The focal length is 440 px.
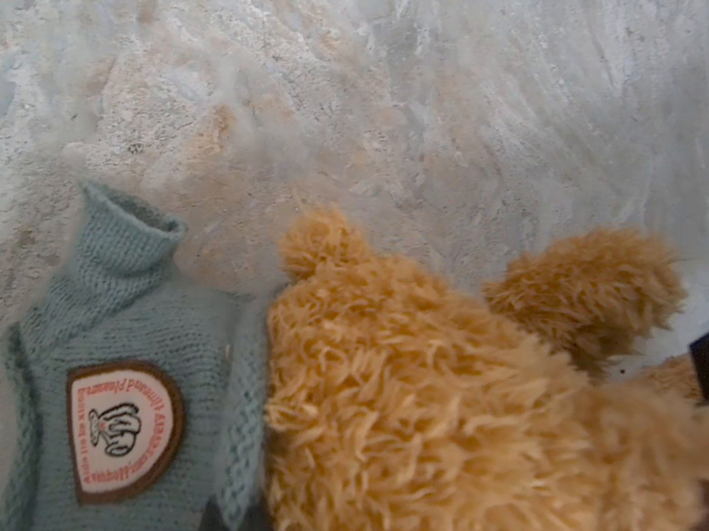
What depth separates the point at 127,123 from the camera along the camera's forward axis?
0.592 ft

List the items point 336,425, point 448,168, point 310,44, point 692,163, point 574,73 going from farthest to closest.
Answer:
point 692,163 > point 574,73 > point 448,168 > point 310,44 > point 336,425

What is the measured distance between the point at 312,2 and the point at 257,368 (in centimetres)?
21.7

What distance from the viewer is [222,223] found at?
0.199 m

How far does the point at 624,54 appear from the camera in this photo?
0.384 m

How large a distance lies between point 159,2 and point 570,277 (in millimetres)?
212

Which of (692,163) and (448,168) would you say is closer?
(448,168)

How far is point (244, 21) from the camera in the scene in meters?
0.221

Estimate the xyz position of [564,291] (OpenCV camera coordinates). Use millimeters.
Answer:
(74, 9, 192)

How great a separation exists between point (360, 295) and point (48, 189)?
5.57 inches

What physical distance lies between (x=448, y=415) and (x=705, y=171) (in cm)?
40.1

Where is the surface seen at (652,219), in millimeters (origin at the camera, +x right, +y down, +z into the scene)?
(193, -30, 369)

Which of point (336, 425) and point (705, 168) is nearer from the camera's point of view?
point (336, 425)

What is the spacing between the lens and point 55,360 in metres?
0.125

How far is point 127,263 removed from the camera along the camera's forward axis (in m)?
0.131

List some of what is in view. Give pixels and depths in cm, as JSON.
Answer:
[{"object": "sweater", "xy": [123, 309], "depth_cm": 13.0}, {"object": "teddy bear", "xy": [444, 445], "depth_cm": 9.4}]

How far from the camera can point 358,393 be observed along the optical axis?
9.6 cm

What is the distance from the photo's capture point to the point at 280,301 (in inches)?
4.34
